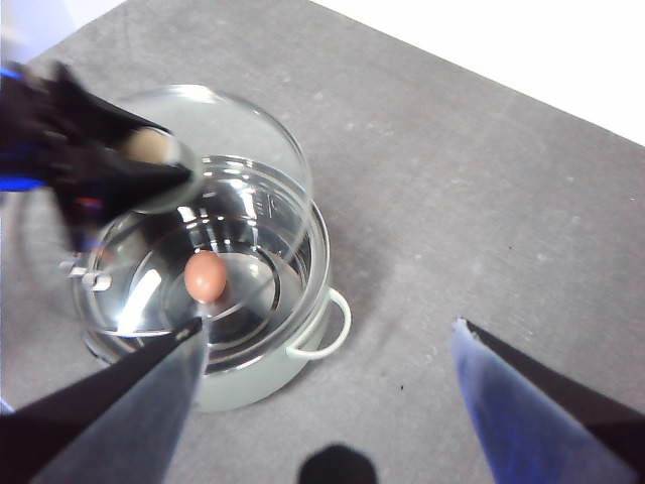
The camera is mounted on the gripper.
<question>Let me know the depth of the point at <60, 123>. Use inches. Tell me briefly.</question>
<answer>Somewhere near 11.5 inches.</answer>
<question>How far is the point at <12, 145> located from the point at <262, 248>? Use inches. Tell me briefly.</question>
<answer>About 11.6 inches apart.</answer>
<question>Judging by depth only, is the pot near <303, 344> nearer to the viewer than the point at <12, 145>? True or false?</question>
<answer>False</answer>
<question>Report the depth value at the brown egg near <207, 277>. Use inches. Tell me briefly.</question>
<answer>It's about 18.1 inches away.</answer>
<question>What's nearer the camera in this picture, the point at <380, 424> or the point at <214, 370>? Tell me briefly.</question>
<answer>It looks like the point at <214, 370> is nearer.</answer>
<question>Report the point-to-point distance between the point at <188, 170> and the brown egg near <207, 277>. Use inches. Tell me briefly.</question>
<answer>It comes to 5.7 inches.</answer>
<question>What is the true 3D distance from the point at <380, 424> to the pot near <303, 344>? Use inches. Tell me briefly.</question>
<answer>5.5 inches or so.</answer>
